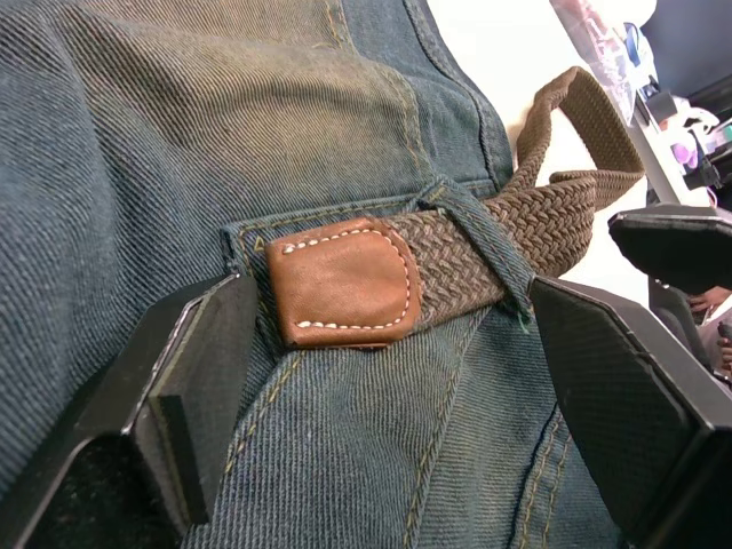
Depth estimate for the belt @ <503, 246>, please. Use centimetres. Number only. -> 14.7
depth from camera for the spot at <40, 61>
Use centimetres. Number only. -> 8.4
The spot at <125, 180> and the spot at <478, 391>: which of them is farther from the lens? -> spot at <478, 391>
What is the Euclidean distance between the spot at <40, 61> and the belt @ <503, 246> (centimetres)? Number only. -> 12.7
